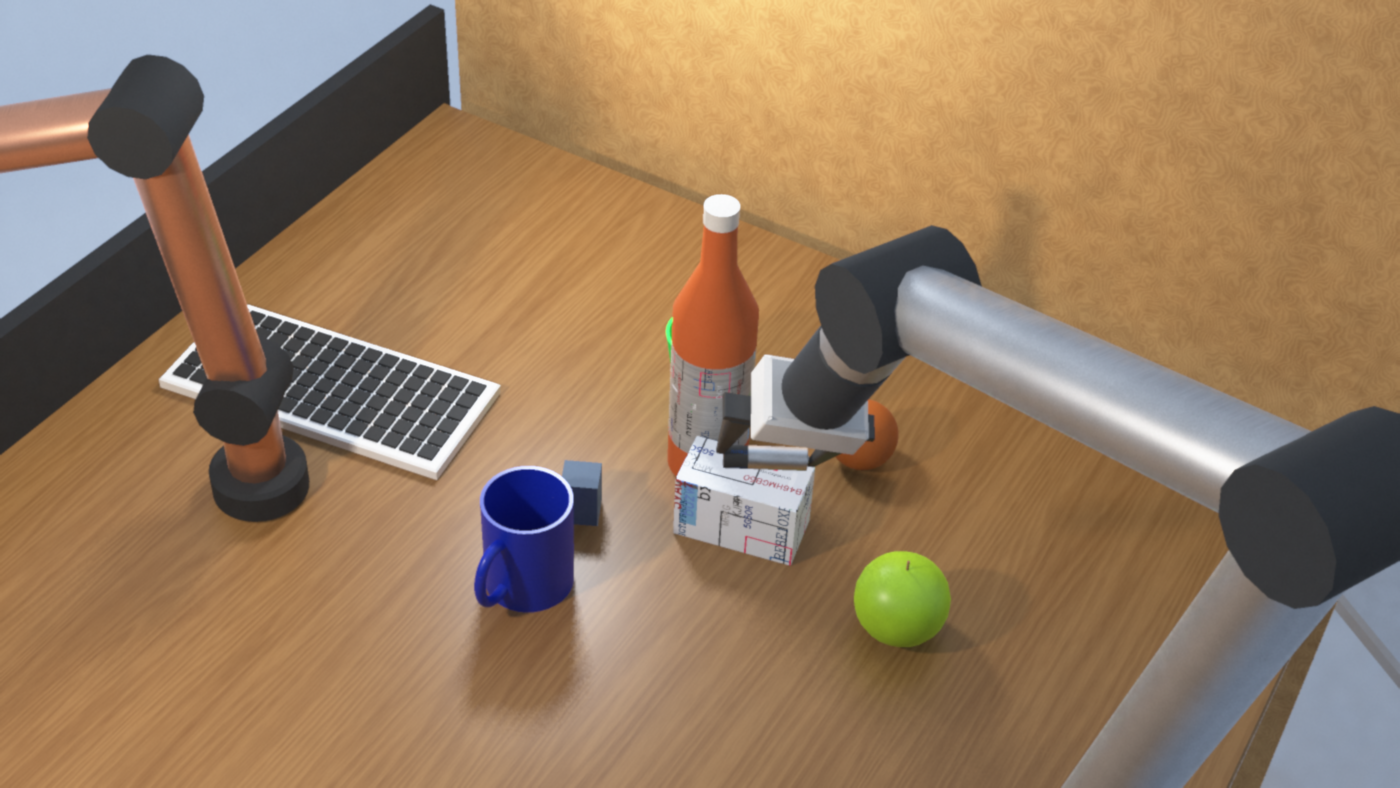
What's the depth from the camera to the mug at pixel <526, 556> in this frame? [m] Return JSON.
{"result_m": 1.58}

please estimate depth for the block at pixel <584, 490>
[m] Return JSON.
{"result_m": 1.68}

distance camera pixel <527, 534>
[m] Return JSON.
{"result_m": 1.56}

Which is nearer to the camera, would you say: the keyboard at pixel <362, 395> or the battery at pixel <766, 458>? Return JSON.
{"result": "battery"}

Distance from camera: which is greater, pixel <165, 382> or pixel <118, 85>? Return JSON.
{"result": "pixel <165, 382>"}

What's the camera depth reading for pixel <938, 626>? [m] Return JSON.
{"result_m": 1.59}

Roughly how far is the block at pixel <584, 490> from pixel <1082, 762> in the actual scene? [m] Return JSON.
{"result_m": 0.63}

